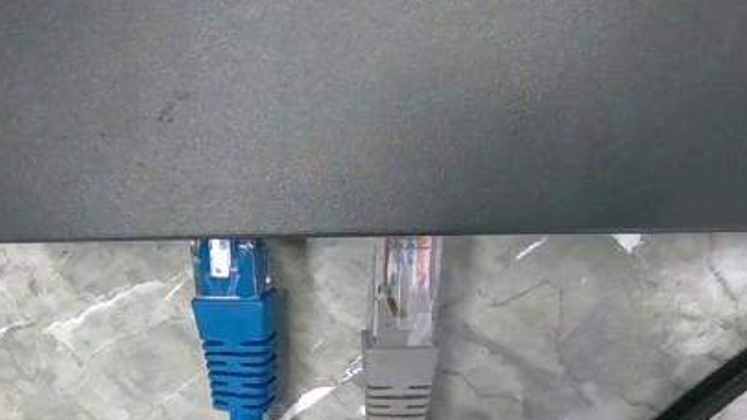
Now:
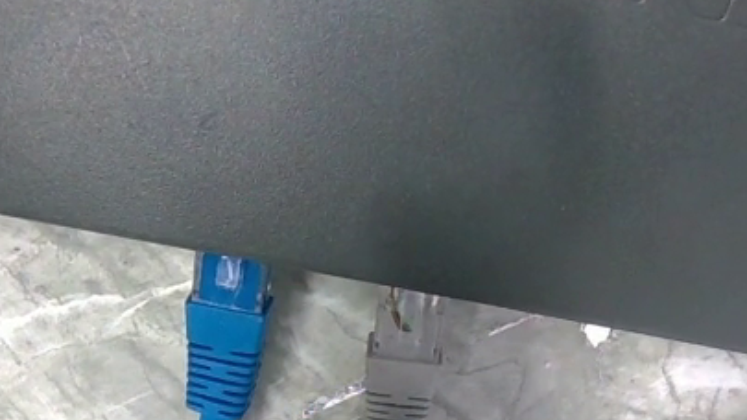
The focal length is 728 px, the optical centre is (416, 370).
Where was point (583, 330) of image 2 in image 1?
[612, 237]
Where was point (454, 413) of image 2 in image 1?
[498, 350]
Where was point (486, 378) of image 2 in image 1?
[522, 306]
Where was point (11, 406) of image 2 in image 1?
[79, 409]
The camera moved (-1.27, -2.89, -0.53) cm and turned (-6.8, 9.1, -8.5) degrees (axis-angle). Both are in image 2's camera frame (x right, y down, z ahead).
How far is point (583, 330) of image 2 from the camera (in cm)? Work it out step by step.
Same point in image 1: (612, 237)
Lens distortion: small
Corrected for the turn = (612, 237) rotated by (6.8, -9.1, 8.5) degrees = (520, 173)
Parallax in y = 173 - 330 = -157 px
Pixels from centre = 173 - 370 = -197 px
Depth = (focal length * move down - pixels from centre * move ahead) / parallax = (728 * (-2.89) - (-197) * (-0.53)) / (-157) = (-2103.92 - 104.41) / (-157) = -2208.33 / (-157) = 14.1 cm
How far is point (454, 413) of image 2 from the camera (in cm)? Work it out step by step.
Same point in image 1: (498, 350)
Lens distortion: small
Corrected for the turn = (498, 350) rotated by (6.8, -9.1, 8.5) degrees = (391, 267)
Parallax in y = 267 - 413 = -146 px
Pixels from centre = 267 - 370 = -103 px
Depth = (focal length * move down - pixels from centre * move ahead) / parallax = (728 * (-2.89) - (-103) * (-0.53)) / (-146) = (-2103.92 - 54.59) / (-146) = -2158.51 / (-146) = 14.8 cm
